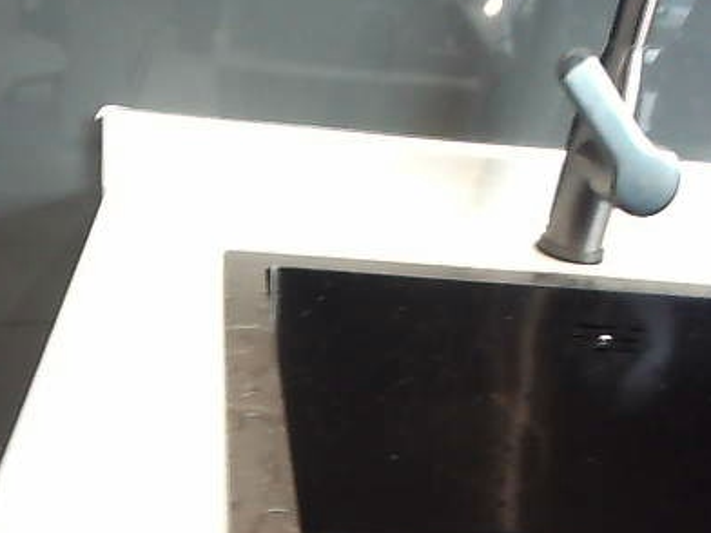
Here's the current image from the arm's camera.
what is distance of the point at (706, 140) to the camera 0.680 meters
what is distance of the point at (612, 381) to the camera 0.537 meters
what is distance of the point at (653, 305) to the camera 0.529 meters
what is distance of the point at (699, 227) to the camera 0.683 meters
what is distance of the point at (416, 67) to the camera 0.611 meters
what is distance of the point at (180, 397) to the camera 0.332 meters
